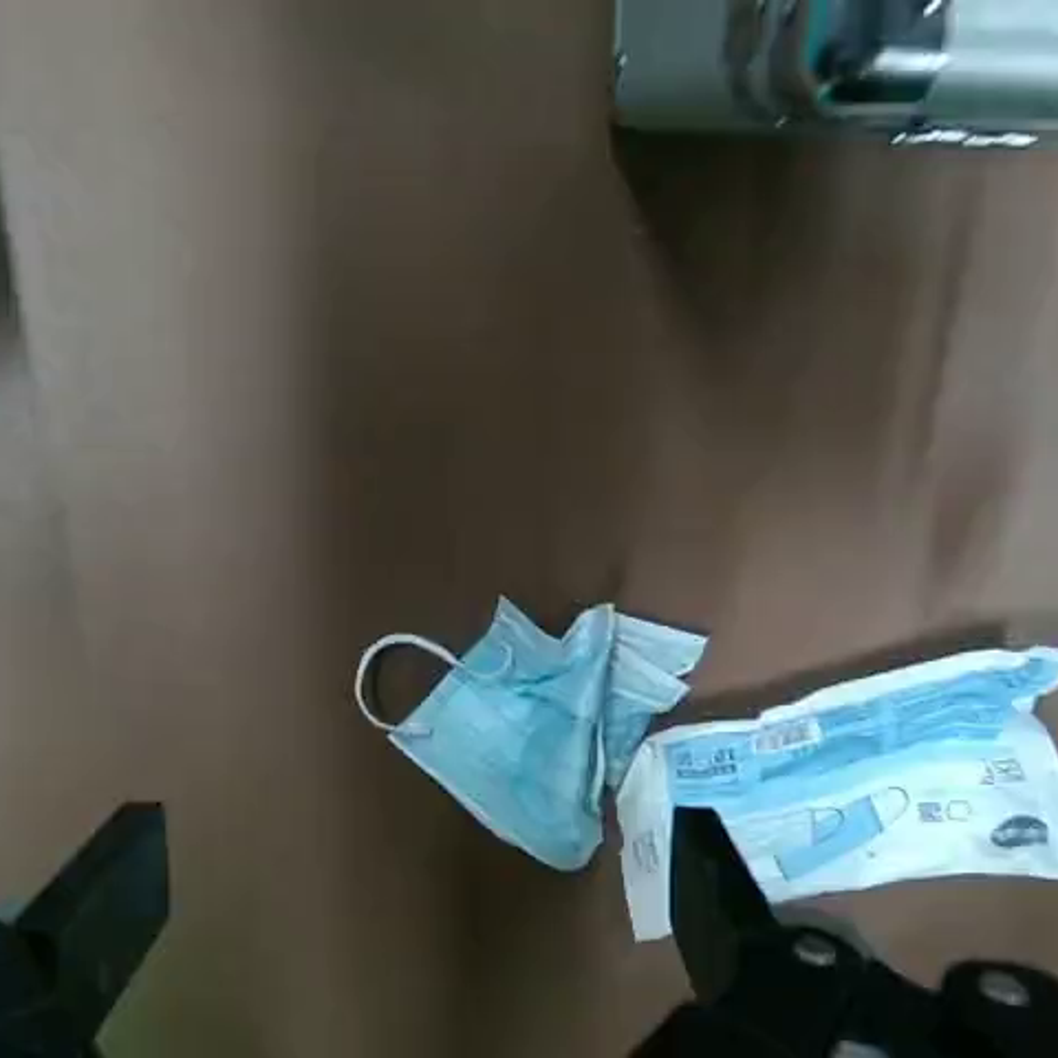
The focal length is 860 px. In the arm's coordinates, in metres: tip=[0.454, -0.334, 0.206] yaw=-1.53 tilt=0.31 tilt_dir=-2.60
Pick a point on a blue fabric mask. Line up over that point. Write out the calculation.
Blue fabric mask: pixel (532, 721)
Spot straight below the gripper: (377, 471)
Offset right in the picture ≈ 0.058 m
Offset up in the picture ≈ -0.103 m
Picture right, in the arm's axes = (cos(yaw), sin(yaw)) = (cos(-1.53), sin(-1.53)) = (0.041, -0.999)
Picture up, in the arm's axes = (-sin(yaw), cos(yaw)) = (0.999, 0.041)
Move = offset right * picture right + offset up * picture up = 0.058 * (0.041, -0.999) + (-0.103) * (0.999, 0.041) = (-0.101, -0.062) m
Target = tip + move = (0.454, -0.334) + (-0.101, -0.062) = (0.353, -0.396) m
Distance to move = sqrt((-0.101)^2 + (-0.062)^2) = 0.119 m
Lined up before the move (within 0.02 m)? 0.119 >= 0.02, so no
